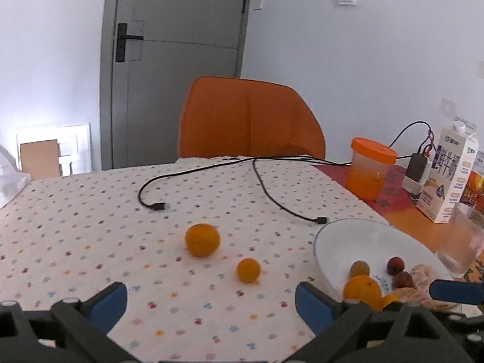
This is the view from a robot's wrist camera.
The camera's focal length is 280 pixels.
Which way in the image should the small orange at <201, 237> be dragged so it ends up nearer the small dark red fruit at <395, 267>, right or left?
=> right
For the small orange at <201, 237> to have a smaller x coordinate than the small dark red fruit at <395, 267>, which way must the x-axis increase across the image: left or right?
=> right
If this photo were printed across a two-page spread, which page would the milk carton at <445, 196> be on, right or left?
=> right
